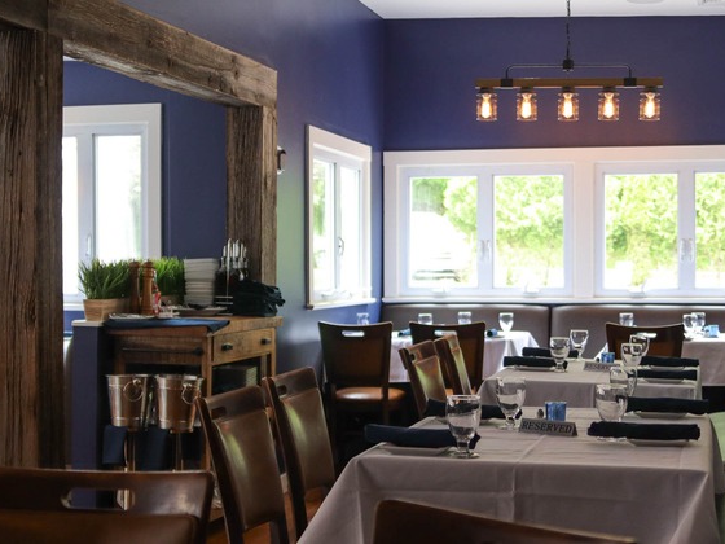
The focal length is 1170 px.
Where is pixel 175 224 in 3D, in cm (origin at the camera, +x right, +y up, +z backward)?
(-106, 27, -663)

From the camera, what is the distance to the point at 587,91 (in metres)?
8.95

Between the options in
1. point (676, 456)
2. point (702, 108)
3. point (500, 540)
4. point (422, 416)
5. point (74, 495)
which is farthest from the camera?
point (702, 108)

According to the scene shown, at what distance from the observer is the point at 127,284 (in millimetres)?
5574

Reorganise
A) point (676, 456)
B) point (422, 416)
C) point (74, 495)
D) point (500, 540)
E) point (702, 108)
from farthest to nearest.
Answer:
point (702, 108) → point (74, 495) → point (422, 416) → point (676, 456) → point (500, 540)

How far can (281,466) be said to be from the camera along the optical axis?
6726 millimetres

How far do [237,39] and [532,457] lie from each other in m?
3.82

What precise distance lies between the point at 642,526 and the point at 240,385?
333 cm

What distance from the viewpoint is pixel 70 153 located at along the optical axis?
25.4ft

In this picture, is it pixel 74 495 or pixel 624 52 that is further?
pixel 624 52

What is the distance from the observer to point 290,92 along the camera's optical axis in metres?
6.93

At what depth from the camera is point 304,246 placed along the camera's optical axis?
7.27 m

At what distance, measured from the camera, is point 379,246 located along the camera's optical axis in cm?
912

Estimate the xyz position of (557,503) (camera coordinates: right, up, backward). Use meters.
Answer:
(0.47, -0.55, -2.78)

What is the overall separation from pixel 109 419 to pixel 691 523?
3.34 m

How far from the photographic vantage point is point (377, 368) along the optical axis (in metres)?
6.79

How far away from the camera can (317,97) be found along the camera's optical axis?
7.44m

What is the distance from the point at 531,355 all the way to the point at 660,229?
3656 mm

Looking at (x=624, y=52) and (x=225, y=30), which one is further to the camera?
(x=624, y=52)

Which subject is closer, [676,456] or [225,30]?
[676,456]

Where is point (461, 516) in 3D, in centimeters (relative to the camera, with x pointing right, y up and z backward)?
(14, -34, -161)

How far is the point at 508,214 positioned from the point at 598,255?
77 cm

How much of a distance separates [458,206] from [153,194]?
117 inches
